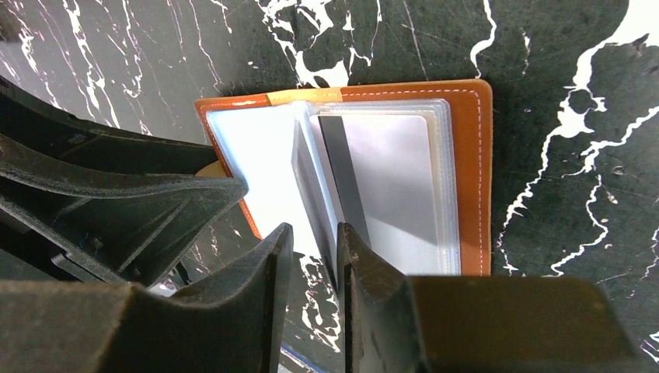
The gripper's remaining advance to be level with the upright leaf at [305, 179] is 2.2 cm.
